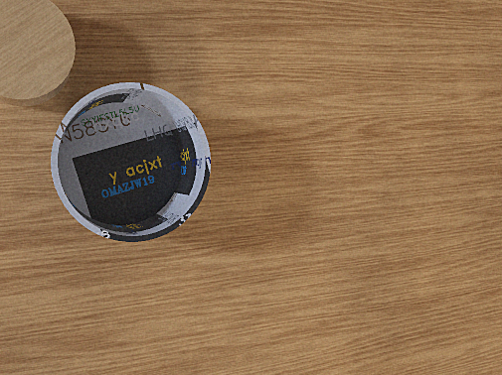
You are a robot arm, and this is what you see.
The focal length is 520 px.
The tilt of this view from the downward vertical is 22 degrees.
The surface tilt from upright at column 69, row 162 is 90 degrees.
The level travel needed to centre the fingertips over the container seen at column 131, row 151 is 8 centimeters.
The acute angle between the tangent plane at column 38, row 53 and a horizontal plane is 0 degrees.
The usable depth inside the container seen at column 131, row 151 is 5 centimeters.
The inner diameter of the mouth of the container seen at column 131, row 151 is 7 centimeters.
